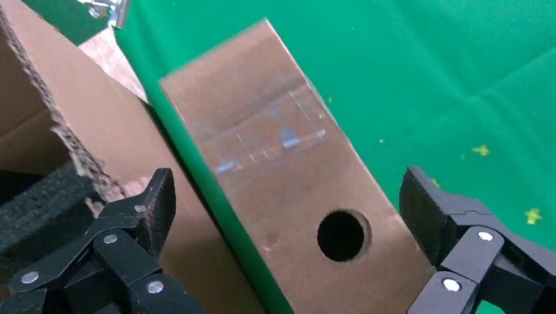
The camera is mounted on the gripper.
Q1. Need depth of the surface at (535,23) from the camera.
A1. 0.398m.

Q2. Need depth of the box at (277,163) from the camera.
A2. 0.142m.

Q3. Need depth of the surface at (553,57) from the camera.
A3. 0.396m.

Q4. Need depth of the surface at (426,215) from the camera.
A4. 0.135m.

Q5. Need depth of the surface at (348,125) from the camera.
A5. 0.389m.

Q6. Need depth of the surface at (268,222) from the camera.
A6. 0.140m.

